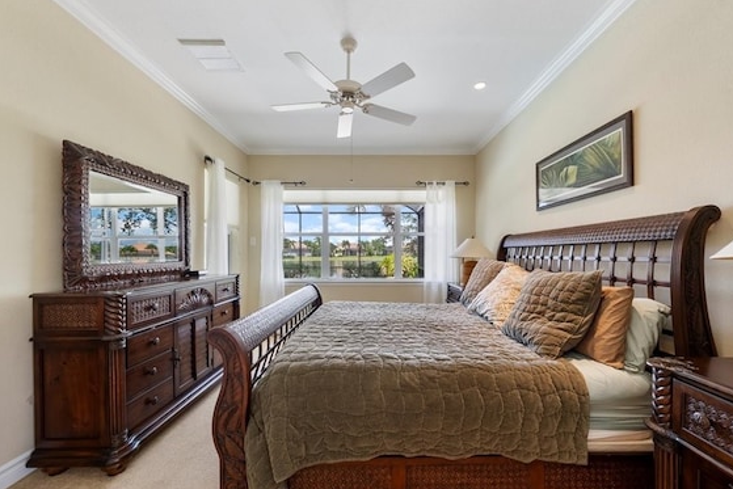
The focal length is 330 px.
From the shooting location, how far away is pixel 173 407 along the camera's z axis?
241 centimetres

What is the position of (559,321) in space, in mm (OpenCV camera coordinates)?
(1016, 409, 1711)

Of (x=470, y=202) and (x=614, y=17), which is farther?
(x=470, y=202)

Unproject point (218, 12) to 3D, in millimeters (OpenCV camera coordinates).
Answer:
(-961, -1506, 2242)

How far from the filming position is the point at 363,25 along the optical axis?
2307 mm

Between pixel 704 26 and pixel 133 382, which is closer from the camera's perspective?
pixel 704 26

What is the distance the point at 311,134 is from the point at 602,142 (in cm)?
323

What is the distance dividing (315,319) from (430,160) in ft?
11.2

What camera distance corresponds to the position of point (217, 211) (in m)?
3.82

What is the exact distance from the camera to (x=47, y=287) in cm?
197

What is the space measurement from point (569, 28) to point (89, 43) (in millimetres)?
3261

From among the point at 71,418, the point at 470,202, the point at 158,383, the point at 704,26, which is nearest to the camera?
the point at 704,26

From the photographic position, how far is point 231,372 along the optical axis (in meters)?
1.42

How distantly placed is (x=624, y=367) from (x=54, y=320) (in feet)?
9.80

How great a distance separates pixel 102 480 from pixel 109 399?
0.43 metres

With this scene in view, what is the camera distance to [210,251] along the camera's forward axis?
3.76m

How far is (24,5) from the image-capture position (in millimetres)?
1912

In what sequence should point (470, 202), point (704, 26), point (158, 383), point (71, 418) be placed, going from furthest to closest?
1. point (470, 202)
2. point (158, 383)
3. point (71, 418)
4. point (704, 26)

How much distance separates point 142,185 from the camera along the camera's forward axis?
107 inches

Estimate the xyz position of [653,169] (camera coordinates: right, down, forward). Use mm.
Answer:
(1614, -417, 1845)

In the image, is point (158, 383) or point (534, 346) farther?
point (158, 383)

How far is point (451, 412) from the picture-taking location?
1.39 metres

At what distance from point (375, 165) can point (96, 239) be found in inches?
139
